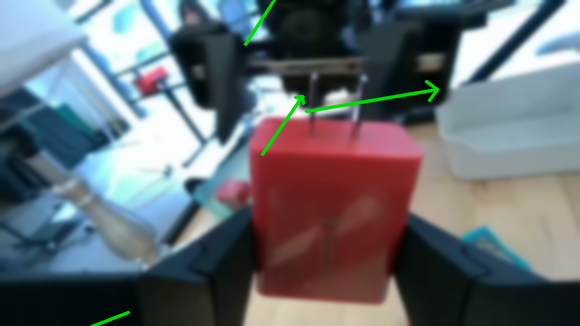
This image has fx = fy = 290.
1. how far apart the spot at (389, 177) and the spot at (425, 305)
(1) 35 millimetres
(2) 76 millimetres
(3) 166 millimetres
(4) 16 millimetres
(1) 35 millimetres
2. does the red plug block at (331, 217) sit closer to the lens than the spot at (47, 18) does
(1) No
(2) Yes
(2) Yes
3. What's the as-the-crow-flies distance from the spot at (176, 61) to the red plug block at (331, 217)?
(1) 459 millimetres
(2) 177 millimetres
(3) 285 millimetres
(2) 177 millimetres
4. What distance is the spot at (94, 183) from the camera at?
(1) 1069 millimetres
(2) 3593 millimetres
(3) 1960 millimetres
(2) 3593 millimetres
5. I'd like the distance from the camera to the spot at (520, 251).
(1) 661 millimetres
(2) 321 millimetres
(2) 321 millimetres
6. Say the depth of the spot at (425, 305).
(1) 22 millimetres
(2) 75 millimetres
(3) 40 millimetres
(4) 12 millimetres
(2) 75 millimetres
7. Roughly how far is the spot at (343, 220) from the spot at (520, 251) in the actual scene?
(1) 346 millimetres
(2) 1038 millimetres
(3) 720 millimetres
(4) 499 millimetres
(1) 346 millimetres
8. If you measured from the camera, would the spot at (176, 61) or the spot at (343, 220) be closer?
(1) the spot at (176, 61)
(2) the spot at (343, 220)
(2) the spot at (343, 220)
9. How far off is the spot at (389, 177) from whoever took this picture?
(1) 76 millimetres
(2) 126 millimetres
(1) 76 millimetres
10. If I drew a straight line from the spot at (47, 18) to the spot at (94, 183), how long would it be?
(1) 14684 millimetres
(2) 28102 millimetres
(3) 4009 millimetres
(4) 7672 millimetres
(3) 4009 millimetres
